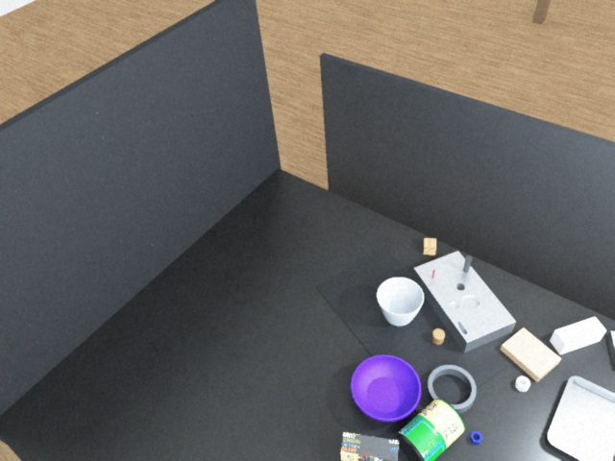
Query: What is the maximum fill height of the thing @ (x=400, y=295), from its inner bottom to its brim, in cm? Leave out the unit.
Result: 6.5
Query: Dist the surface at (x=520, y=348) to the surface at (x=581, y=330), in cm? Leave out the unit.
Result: 13.0
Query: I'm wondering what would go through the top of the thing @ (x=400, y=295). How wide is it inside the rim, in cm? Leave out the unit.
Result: 9.7
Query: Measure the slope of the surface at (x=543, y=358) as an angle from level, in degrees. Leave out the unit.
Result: 0
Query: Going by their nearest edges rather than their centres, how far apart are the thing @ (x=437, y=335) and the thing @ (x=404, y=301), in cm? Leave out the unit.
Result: 4.9
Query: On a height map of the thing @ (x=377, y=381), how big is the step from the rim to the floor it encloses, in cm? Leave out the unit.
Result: 3.6
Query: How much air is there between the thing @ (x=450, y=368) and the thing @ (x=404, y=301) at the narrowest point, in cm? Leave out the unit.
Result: 11.6
